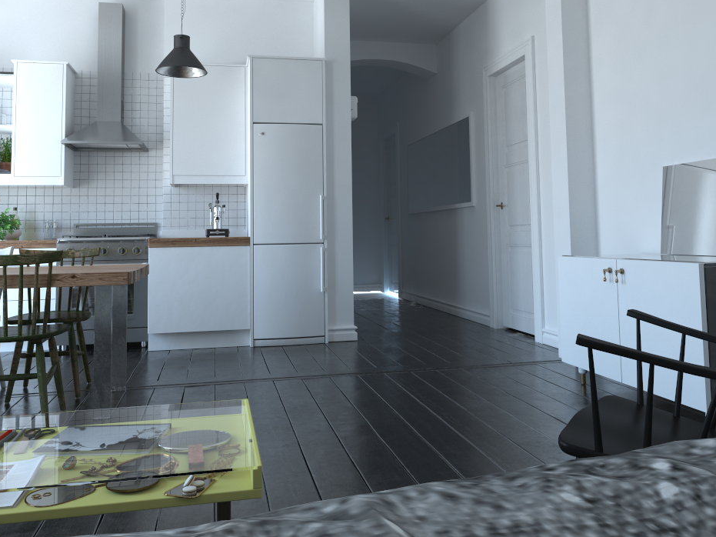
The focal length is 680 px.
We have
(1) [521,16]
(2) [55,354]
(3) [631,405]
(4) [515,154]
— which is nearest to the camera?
(3) [631,405]

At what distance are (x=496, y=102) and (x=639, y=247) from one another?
2.56 metres

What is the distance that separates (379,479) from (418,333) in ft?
11.9

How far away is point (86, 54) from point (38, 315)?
3.00 m

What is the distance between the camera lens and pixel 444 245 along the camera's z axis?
7.67m

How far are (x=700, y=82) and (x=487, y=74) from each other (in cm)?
289

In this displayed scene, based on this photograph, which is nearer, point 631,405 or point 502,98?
point 631,405

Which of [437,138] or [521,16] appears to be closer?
[521,16]

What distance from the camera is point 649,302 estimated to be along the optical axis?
318cm

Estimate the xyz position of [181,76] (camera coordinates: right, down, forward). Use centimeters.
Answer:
(-140, -151, 523)

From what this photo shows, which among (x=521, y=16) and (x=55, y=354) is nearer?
(x=55, y=354)

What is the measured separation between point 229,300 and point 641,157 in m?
3.25

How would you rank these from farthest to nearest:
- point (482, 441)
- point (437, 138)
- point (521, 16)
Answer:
1. point (437, 138)
2. point (521, 16)
3. point (482, 441)

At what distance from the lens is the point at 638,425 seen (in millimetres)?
1776

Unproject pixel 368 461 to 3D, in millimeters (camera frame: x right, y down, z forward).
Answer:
(43, 737, 2736)

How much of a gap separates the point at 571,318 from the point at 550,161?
67.5 inches

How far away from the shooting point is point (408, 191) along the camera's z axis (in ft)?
29.4

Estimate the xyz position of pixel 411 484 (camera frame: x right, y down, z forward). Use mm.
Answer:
(190, 747, 2483)

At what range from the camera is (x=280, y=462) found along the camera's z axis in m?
2.74

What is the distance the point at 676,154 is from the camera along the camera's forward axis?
12.2 ft

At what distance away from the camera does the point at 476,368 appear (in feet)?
14.7

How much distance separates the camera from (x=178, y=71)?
5200 millimetres

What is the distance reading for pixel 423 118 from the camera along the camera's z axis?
8276 mm
